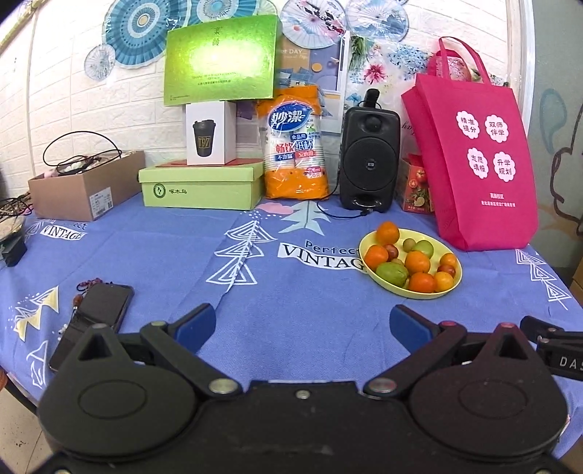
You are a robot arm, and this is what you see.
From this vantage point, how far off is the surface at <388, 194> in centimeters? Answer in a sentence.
It's 57.5 cm away.
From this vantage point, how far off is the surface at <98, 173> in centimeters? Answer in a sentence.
It's 48.7 cm away.
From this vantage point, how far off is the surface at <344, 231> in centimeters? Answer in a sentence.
It's 51.2 cm away.
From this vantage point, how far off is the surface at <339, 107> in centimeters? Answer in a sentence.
It's 60.8 cm away.
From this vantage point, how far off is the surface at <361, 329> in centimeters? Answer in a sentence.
It's 30.4 cm away.
